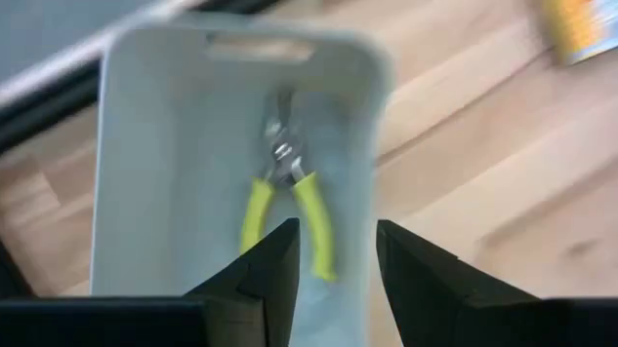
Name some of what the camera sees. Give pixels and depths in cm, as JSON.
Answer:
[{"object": "bin", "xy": [143, 194], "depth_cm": 17.7}]

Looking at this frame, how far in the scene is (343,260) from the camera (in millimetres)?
237

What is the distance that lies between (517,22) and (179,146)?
274 millimetres

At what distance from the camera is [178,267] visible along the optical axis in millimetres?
217

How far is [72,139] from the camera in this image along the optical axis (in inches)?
9.01

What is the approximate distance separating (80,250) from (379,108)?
0.793 ft

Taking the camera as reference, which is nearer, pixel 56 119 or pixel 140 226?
pixel 140 226

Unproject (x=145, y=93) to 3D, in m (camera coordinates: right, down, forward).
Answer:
(-0.087, -0.043, 0.168)

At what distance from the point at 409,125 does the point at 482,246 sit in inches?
4.34

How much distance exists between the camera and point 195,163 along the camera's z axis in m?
0.221

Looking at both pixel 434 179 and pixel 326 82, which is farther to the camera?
pixel 434 179

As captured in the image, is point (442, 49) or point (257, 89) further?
point (442, 49)

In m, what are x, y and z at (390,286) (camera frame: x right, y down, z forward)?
(0.024, 0.033, 0.093)

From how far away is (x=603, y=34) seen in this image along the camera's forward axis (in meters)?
0.241

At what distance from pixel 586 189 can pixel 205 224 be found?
0.296m

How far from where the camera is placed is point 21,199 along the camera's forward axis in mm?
226

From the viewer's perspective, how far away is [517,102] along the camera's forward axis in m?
0.247

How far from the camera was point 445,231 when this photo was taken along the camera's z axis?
242 mm
